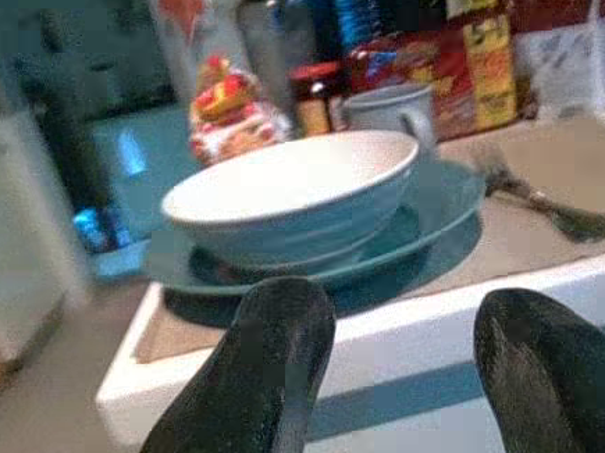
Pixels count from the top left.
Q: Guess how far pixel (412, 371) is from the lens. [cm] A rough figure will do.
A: The depth is 29 centimeters.
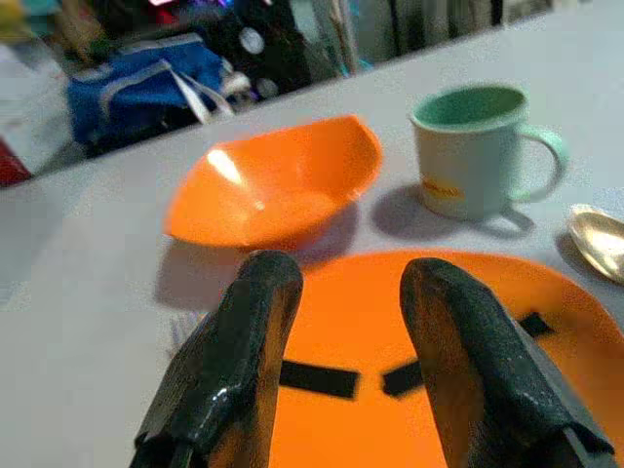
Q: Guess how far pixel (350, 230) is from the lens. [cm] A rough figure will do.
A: The depth is 33 centimeters.
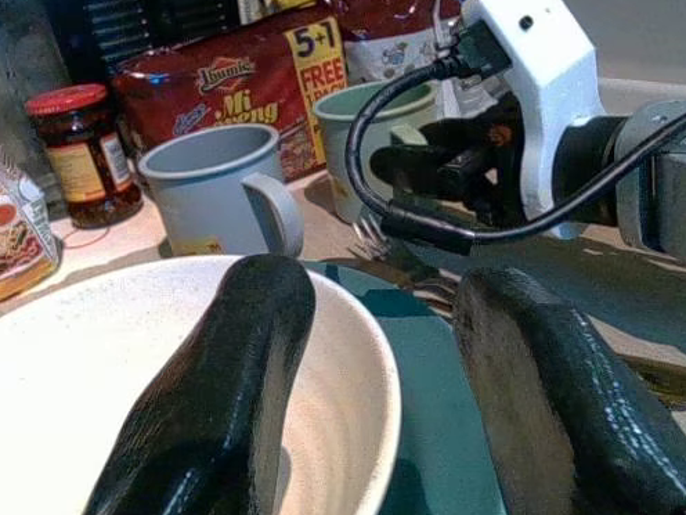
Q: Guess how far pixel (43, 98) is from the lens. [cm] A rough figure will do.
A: The depth is 42 centimeters.
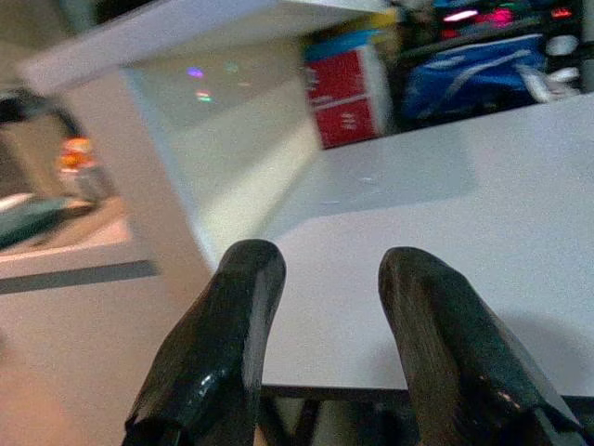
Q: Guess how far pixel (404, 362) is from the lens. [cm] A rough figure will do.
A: The depth is 9 centimeters.
